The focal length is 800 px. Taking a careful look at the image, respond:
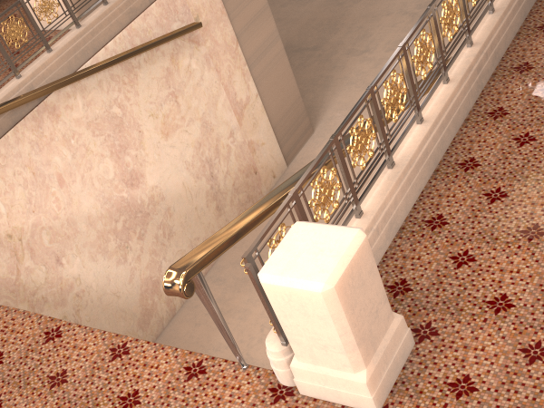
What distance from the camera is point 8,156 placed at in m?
7.47

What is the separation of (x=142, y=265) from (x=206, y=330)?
40.1 inches

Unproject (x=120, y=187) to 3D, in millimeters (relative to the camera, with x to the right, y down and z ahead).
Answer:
(-1588, -164, 8595)

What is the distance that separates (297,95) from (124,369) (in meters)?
7.21

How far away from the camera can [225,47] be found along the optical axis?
982cm

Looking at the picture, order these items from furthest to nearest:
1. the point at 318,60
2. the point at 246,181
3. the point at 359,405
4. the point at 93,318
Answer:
the point at 318,60 → the point at 246,181 → the point at 93,318 → the point at 359,405

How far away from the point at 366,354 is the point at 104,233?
212 inches

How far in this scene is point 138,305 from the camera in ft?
29.3

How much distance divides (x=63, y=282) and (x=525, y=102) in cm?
491

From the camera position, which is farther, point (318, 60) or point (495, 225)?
point (318, 60)

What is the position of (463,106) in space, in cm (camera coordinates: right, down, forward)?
(125, -64, 524)

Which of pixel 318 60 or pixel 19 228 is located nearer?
pixel 19 228

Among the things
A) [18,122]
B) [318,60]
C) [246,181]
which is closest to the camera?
[18,122]

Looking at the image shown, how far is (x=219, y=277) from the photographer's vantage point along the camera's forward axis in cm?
970

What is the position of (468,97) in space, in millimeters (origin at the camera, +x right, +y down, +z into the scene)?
(1295, -700, 5283)

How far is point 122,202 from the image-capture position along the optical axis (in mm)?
8639

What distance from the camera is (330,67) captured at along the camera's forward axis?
509 inches

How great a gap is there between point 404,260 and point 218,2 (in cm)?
604

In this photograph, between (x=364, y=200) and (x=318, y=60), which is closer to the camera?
(x=364, y=200)

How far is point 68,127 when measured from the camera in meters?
8.00

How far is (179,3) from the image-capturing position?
914cm

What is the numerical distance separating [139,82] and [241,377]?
523cm

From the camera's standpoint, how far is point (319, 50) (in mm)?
13516
